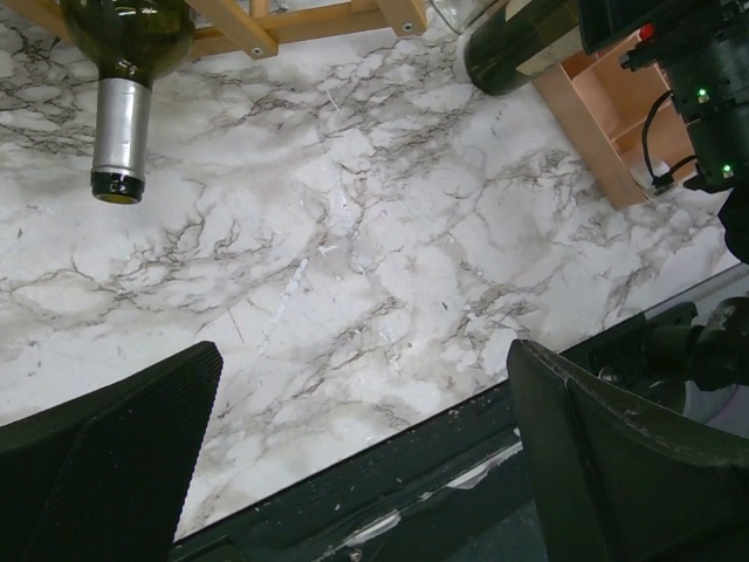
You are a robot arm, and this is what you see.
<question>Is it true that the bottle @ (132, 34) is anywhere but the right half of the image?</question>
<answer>yes</answer>
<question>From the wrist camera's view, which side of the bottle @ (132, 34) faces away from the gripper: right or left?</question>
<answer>left</answer>
